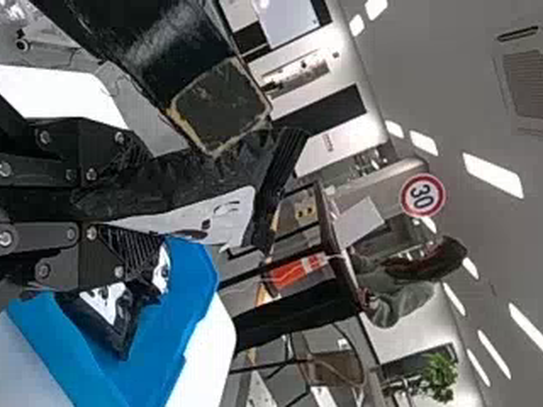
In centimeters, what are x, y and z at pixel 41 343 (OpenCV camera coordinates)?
(-21.3, 13.0, 34.2)

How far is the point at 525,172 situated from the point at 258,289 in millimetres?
2747

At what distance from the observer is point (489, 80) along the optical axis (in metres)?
3.367

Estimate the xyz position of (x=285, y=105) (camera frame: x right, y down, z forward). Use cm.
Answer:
(27.8, -187.3, 705.9)

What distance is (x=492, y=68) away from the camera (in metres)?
3.233

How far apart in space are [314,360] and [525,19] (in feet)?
9.305

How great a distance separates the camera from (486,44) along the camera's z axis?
3.180m

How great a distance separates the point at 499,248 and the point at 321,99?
4011 mm

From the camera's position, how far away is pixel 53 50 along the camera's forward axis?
78.14 inches

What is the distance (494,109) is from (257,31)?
4494mm

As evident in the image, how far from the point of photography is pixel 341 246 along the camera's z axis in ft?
5.776

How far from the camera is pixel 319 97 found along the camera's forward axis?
6.993m

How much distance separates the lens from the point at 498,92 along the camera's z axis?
331.1 centimetres

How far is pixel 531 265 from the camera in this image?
13.265 ft

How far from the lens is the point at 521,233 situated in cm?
396.9

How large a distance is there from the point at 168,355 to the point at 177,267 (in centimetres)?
19.6

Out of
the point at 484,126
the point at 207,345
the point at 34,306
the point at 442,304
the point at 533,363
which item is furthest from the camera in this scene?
the point at 442,304

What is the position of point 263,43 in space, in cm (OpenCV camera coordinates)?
(-13.6, -289.8, 662.5)

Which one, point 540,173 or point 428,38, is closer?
point 540,173

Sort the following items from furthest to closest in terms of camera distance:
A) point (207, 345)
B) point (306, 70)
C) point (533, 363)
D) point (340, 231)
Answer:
point (306, 70)
point (533, 363)
point (340, 231)
point (207, 345)

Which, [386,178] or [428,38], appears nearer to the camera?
[428,38]

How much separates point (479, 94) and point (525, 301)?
9.021ft

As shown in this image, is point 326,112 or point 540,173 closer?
point 540,173
